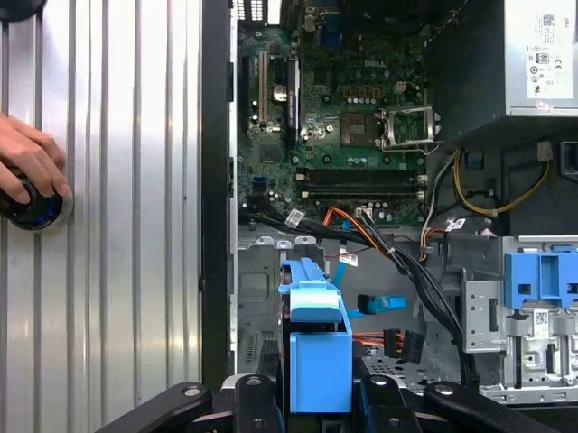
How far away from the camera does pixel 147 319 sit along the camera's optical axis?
0.441 m

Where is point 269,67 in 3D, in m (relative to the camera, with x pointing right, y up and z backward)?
(-0.021, 0.186, -0.432)

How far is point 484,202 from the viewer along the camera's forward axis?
1.500ft

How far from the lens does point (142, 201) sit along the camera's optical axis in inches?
17.49

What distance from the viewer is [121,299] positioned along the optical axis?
0.439m

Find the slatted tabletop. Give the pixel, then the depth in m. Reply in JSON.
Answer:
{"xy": [117, 225], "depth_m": 0.442}

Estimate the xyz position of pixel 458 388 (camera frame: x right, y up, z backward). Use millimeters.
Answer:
(53, -52, -109)

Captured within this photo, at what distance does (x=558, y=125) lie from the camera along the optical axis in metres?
0.333

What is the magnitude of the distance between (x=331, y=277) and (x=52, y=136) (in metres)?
0.380

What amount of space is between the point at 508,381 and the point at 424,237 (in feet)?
0.576

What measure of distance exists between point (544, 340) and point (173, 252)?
39.2 cm

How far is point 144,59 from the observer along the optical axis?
0.448m

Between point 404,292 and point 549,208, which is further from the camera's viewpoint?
point 404,292

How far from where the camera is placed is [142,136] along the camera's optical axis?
446mm

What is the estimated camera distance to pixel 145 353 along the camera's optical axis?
1.441 feet

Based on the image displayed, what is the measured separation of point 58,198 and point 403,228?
0.414 m

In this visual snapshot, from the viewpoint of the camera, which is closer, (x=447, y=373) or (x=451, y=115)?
(x=447, y=373)

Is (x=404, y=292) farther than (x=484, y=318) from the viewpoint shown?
Yes
